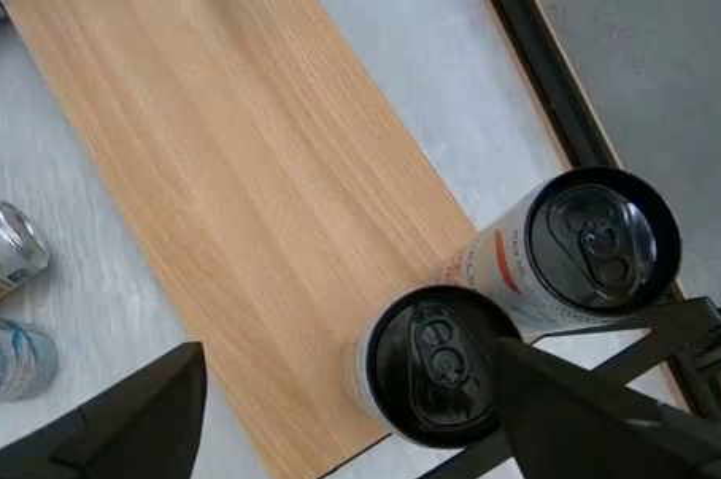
The fingertips will meet the can at (572,260) after a gripper-frame move of 0.085 metres to the right, 0.001 metres up and 0.074 metres forward.
The dark lid at (437,332) is positioned to the gripper's right.
To grasp the light wooden board at (296,219), the jaws have to slide left.
The axial distance from the jaws to the dark lid at (437,332) is 0.061 metres.
The light wooden board at (296,219) appears at a camera distance of 0.342 metres.
